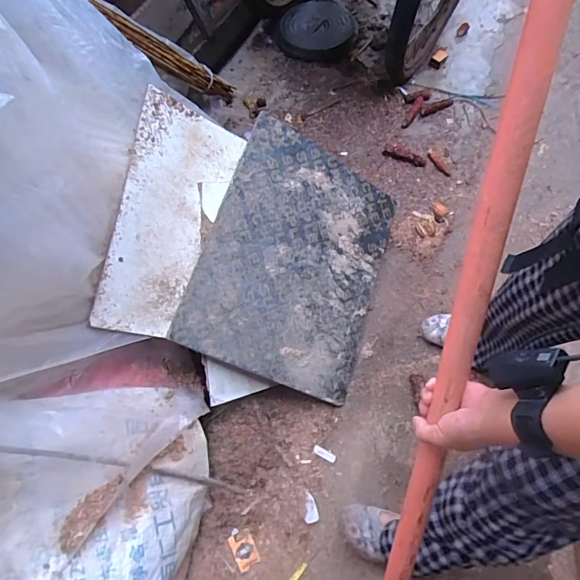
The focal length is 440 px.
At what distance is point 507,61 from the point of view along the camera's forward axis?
1.579m

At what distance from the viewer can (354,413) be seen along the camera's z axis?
3.569ft

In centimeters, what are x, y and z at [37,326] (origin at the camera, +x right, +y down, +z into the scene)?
(-40.2, 5.7, 69.2)

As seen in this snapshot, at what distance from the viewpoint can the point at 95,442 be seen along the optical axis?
0.732 metres

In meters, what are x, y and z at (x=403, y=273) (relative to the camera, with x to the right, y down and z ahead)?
(0.324, -0.049, 1.243)

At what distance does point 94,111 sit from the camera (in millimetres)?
784

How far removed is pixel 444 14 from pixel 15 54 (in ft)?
4.686

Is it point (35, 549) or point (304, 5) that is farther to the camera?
point (304, 5)

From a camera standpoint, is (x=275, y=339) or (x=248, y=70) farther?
(x=248, y=70)

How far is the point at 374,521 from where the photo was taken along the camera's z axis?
0.916 metres

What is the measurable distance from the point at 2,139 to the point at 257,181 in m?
0.548

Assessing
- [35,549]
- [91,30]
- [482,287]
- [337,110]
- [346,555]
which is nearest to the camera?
[482,287]

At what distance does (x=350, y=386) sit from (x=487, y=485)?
0.503 metres

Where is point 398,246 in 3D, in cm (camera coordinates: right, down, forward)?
(31.8, -12.8, 127.4)

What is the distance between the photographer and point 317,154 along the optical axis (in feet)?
3.632

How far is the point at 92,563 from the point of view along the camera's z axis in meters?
0.664

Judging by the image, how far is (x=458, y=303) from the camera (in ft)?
1.564

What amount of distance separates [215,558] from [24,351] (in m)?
0.550

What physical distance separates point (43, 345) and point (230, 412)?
47.6 centimetres

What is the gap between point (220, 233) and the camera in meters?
0.977

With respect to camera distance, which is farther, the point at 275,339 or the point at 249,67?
the point at 249,67

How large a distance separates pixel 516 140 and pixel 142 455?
2.434 feet

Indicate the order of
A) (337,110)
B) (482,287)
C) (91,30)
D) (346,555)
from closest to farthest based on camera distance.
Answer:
(482,287)
(91,30)
(346,555)
(337,110)
